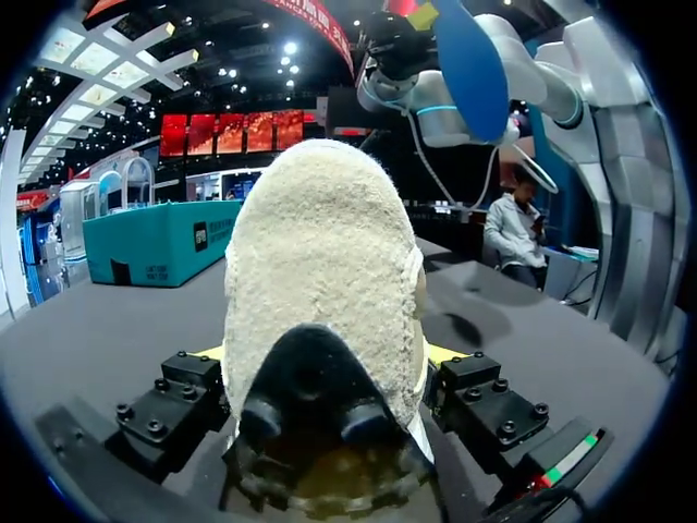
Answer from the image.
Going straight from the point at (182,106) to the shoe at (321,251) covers 7.110 meters.
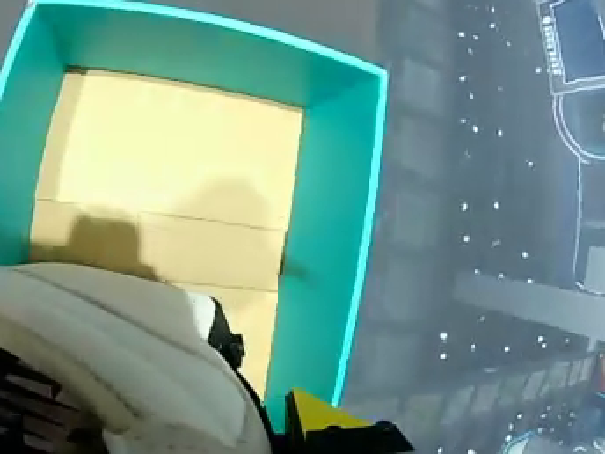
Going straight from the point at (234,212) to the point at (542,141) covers 0.652 meters.
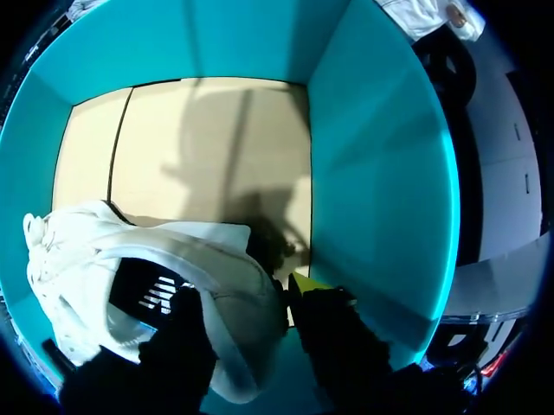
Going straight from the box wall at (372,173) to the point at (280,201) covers 0.094 meters.
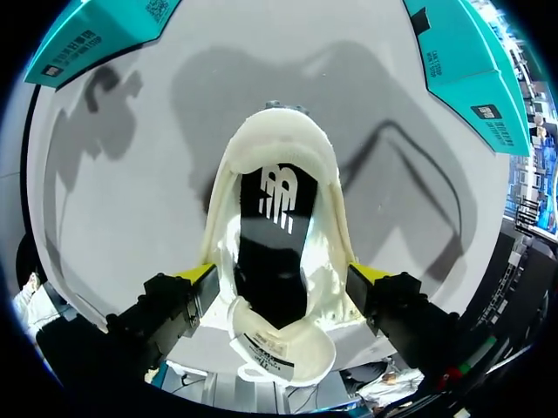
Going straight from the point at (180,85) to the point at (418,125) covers 0.308 meters.
